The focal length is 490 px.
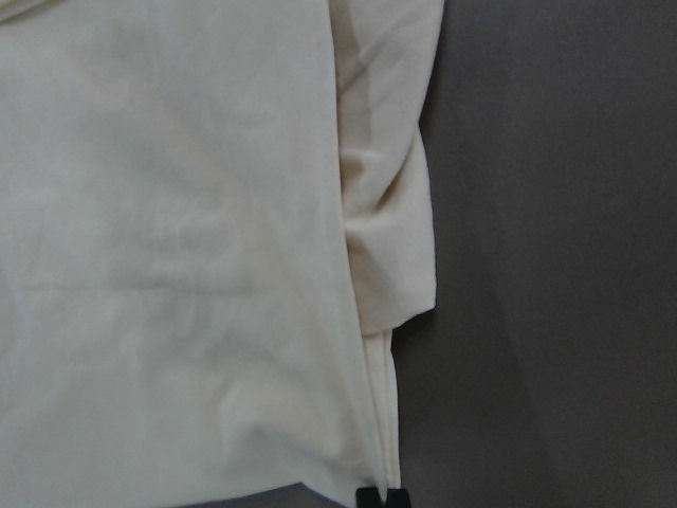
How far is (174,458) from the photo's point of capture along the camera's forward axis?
196mm

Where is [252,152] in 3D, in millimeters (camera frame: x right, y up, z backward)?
(-32, 37, -180)

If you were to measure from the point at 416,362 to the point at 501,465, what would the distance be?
1.78 inches

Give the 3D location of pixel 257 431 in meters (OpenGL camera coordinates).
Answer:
(-0.031, -0.066, -0.182)

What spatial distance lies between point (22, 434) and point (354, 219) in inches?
6.88

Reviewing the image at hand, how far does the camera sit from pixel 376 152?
17.4 cm

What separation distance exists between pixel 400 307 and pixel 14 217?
0.171m

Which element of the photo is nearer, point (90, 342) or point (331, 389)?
point (331, 389)

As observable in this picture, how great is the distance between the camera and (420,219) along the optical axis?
17.1cm

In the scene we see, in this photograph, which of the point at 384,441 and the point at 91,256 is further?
the point at 91,256

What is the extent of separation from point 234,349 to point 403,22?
13.4cm

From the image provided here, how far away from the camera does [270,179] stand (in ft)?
0.588

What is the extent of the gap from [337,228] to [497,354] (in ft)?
0.230

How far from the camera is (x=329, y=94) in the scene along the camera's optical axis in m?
0.174

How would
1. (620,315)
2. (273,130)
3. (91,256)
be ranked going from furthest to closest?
(91,256), (273,130), (620,315)

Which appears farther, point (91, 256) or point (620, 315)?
point (91, 256)

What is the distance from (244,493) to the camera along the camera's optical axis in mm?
191

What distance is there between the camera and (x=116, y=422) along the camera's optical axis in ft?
0.663

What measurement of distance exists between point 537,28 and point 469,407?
0.130 m

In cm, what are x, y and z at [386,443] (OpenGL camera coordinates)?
(1.6, -6.5, -16.6)

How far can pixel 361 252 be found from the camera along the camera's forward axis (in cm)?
17.2

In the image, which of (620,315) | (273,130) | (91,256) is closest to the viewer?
(620,315)

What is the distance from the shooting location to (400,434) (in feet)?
0.580
